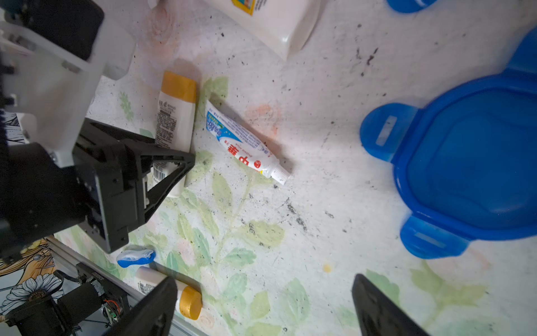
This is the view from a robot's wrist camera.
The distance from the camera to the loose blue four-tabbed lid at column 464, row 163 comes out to 4 inches.
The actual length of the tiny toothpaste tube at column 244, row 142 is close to 4 inches.
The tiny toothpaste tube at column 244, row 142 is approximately 1 inch in width.
